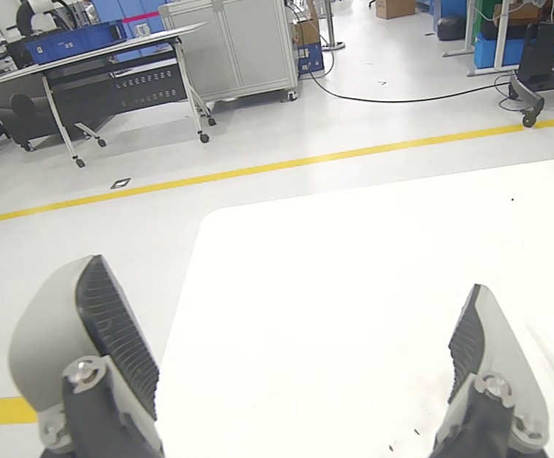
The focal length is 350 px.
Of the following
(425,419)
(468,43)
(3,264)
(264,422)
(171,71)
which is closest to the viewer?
(425,419)

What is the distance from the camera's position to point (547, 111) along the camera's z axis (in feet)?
6.811

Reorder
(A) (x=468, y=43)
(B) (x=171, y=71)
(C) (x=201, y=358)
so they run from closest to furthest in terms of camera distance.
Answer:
(C) (x=201, y=358)
(B) (x=171, y=71)
(A) (x=468, y=43)

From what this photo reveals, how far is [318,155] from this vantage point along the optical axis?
7.498ft

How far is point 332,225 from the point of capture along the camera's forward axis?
1.460 ft

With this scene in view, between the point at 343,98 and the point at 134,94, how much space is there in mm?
1640

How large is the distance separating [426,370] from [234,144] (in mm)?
2521

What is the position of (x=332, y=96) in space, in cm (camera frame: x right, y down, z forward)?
(47.6, -113.3, 307.9)

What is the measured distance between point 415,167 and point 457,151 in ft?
0.936

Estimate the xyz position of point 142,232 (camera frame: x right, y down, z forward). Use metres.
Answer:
(-0.721, 0.020, 1.917)

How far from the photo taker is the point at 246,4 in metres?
2.724

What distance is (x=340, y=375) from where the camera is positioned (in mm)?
287

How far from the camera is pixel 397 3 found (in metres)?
5.452

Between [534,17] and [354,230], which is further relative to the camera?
[534,17]

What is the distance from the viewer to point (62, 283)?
9.8 cm

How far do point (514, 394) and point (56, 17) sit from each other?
13.136 feet

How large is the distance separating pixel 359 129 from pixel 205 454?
8.066ft

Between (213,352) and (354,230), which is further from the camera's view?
(354,230)

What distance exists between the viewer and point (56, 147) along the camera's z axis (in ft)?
10.967

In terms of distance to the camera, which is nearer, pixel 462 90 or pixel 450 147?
pixel 450 147

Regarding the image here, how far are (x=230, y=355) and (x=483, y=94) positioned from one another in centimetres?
292.2

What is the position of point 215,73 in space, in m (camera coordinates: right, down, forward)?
(-0.502, -1.267, 3.003)

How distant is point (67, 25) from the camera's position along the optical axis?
3.135 meters
